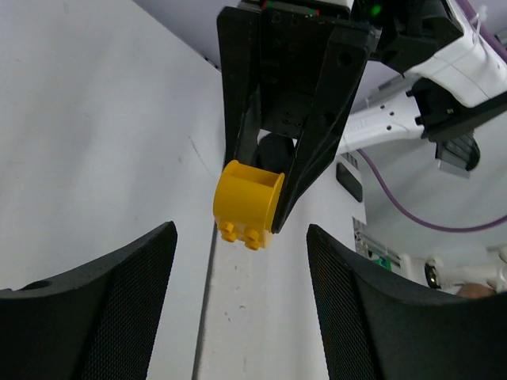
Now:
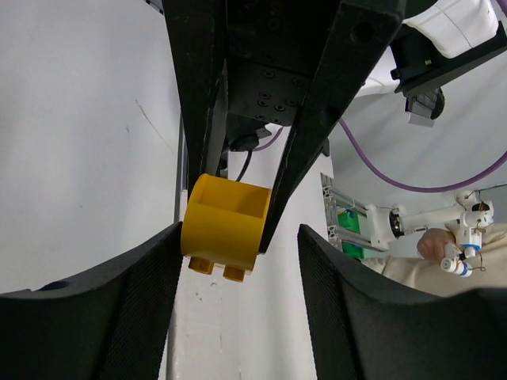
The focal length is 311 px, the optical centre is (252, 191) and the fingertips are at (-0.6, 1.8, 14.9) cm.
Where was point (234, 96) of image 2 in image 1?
[266, 116]
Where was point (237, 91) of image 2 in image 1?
[268, 111]
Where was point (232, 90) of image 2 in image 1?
[264, 111]
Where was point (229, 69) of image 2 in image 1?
[261, 92]
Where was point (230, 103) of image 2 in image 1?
[263, 121]
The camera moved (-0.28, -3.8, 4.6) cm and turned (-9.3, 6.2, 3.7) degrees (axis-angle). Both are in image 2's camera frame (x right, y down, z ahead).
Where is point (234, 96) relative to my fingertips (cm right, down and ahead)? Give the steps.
Same point in image 1: (266, 116)
Lens distortion: small
With the camera's turn undone = (266, 116) rotated by (9.3, -6.2, -3.7) degrees = (225, 60)
Disparity in y = 60 − 96 = -36 px
Pixels from centre = 60 − 191 = -131 px
Depth = (focal length × move down − pixels from centre × move ahead) / disparity = (311 × (-3.8) − (-131) × 4.6) / (-36) = (-1181.8 − (-602.6)) / (-36) = -579.2 / (-36) = 16.1 cm
Right of the camera = (x − centre x) × depth / focal length = (234 − 252) × 16.1 / 311 = -0.9 cm
Down from the camera = (y − centre y) × depth / focal length = (96 − 191) × 16.1 / 311 = -4.9 cm
From the fingertips = (right, down, depth) − fingertips = (-0.9, -4.9, 16.1) − (-0.6, 1.8, 14.9) = (-0.3, -6.7, 1.2) cm
Between the fingers? no
